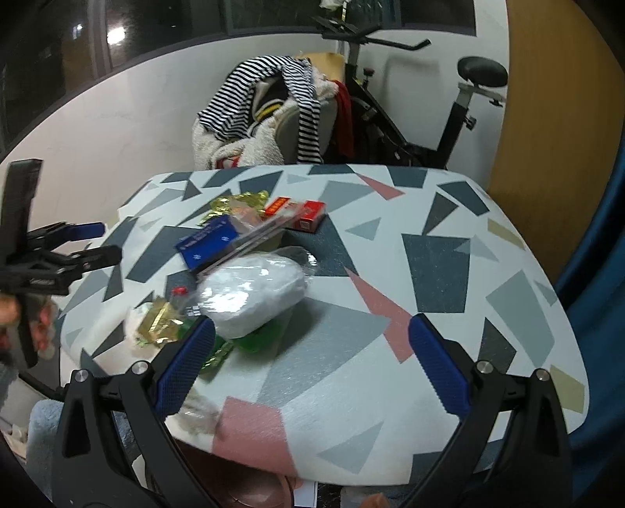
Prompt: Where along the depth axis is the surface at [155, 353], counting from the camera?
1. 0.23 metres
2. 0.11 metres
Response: 1. 0.23 metres

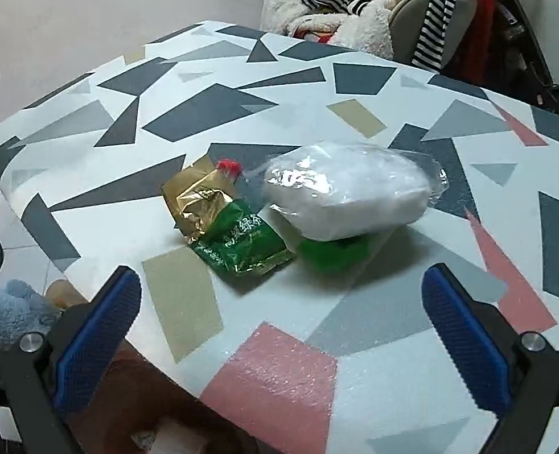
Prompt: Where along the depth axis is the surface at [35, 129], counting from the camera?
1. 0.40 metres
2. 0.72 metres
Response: 1. 0.40 metres

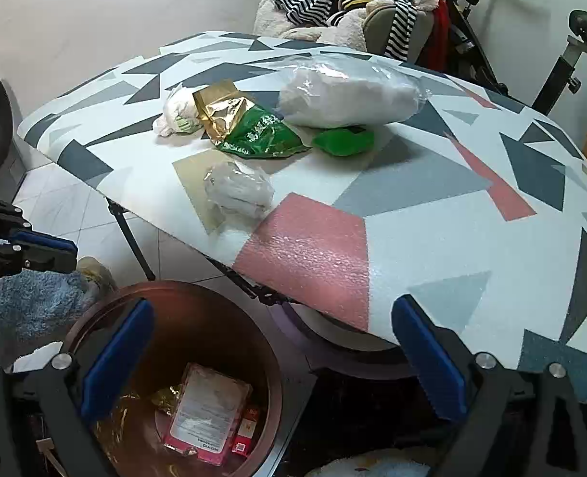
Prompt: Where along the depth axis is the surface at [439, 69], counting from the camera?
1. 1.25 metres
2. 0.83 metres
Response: 2. 0.83 metres

